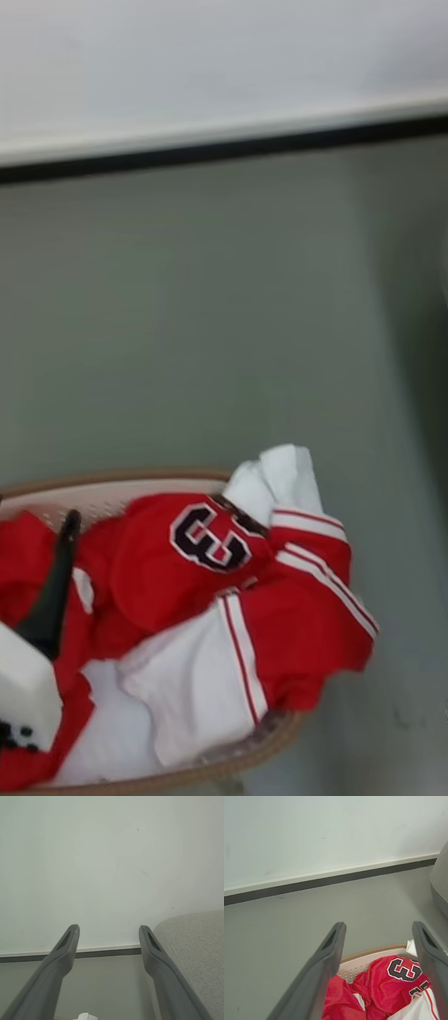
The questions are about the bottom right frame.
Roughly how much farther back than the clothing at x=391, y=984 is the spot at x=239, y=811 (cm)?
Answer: 16.1 centimetres.
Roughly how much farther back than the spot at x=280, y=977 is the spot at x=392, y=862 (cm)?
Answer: 21.6 centimetres.
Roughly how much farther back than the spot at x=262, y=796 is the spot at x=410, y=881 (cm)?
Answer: 24.4 centimetres.
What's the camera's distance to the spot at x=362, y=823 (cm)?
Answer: 57.4 centimetres.
